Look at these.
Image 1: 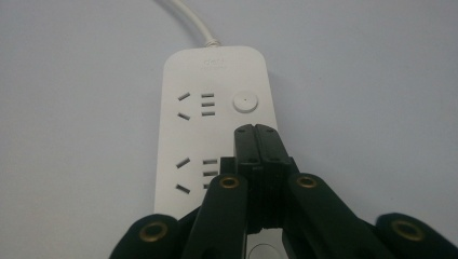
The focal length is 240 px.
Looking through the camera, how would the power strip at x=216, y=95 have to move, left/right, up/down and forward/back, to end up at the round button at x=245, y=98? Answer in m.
Right by 0.017 m, down by 0.002 m, back by 0.003 m

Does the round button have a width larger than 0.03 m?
No

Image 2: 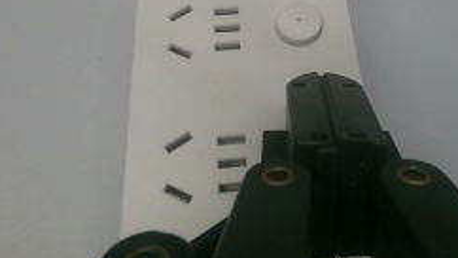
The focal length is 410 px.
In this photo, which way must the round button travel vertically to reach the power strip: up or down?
Down

